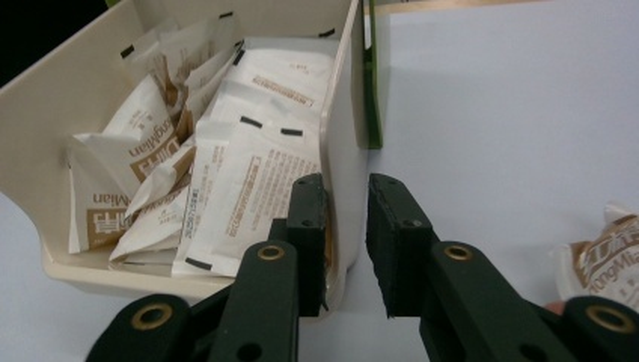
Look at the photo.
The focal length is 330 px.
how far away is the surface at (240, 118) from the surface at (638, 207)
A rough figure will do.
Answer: 0.21 m.
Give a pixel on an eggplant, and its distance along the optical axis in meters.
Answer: Not in frame.
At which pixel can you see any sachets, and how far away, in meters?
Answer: (249, 181), 0.14 m
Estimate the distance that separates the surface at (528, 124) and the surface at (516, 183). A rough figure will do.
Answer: 0.06 m.
